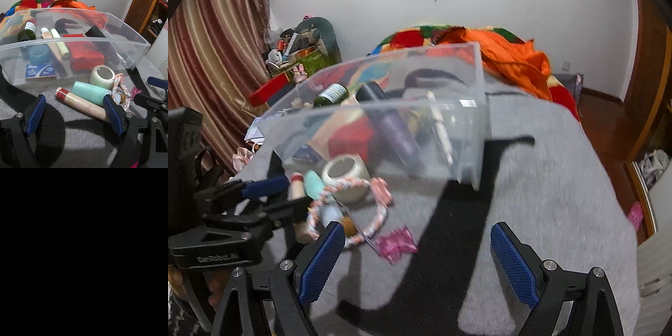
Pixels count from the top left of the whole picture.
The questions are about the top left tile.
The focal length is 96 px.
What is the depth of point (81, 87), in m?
0.125
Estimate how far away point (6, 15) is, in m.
0.484
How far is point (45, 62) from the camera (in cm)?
11.3
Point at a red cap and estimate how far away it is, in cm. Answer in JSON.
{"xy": [62, 94], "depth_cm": 11.7}
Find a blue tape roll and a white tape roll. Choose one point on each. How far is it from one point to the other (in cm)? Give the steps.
Blue tape roll: pixel (39, 54), depth ≈ 9.9 cm
White tape roll: pixel (102, 76), depth ≈ 13.4 cm
Difference across the image ≈ 8.3 cm
Depth difference = 13.4 - 9.9 = 3.5 cm
Distance = sqrt(difference across the image^2 + depth difference^2) = sqrt(8.3^2 + 3.5^2) = 9.0 cm
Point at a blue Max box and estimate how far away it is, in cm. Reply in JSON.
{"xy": [40, 71], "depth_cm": 12.2}
